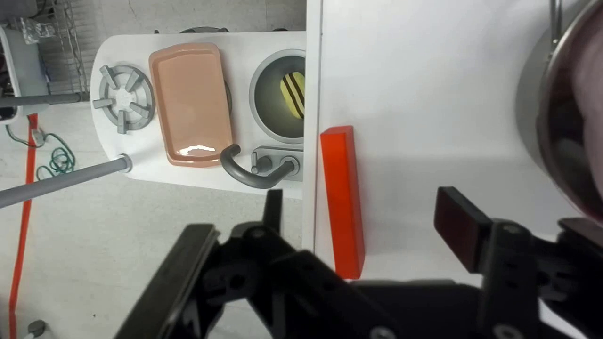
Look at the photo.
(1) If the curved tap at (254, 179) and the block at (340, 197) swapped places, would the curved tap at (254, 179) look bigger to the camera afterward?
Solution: yes
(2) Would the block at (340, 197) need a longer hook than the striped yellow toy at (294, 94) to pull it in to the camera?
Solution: no
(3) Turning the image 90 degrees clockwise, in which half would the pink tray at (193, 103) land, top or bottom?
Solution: top
